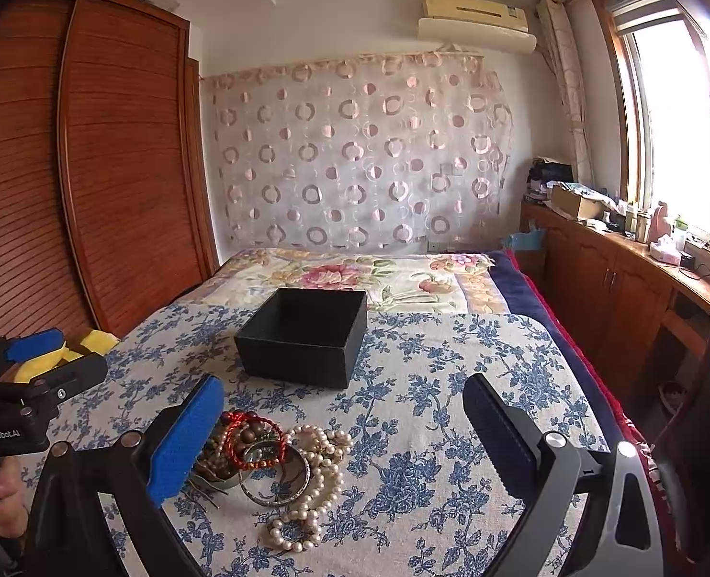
I'd like the distance from the camera to the point at (146, 374). Use mm. Roughly is fine. Spell it out.

Three hundred twenty-one millimetres.

Determine the additional camera distance of the point at (477, 148) over the point at (260, 444). Use mm. Roughly is fine. Spell it out.

One thousand six hundred fifteen millimetres.

Roughly how far is the point at (346, 501) from the point at (294, 121) in the actual scene? Use mm. Roughly is fine. Spell it out.

Two thousand two hundred sixty-four millimetres.

How do the point at (203, 341) and the point at (378, 198) compare, which is closer to the camera?

The point at (203, 341).

Please report the distance between the lens and the point at (294, 121). Use mm. Roughly is fine. Spell it out.

One thousand nine hundred six millimetres.

how far away is the point at (477, 148) from the point at (146, 374)
Use mm. Roughly is fine. Spell it out.

Two thousand two hundred twenty-seven millimetres.

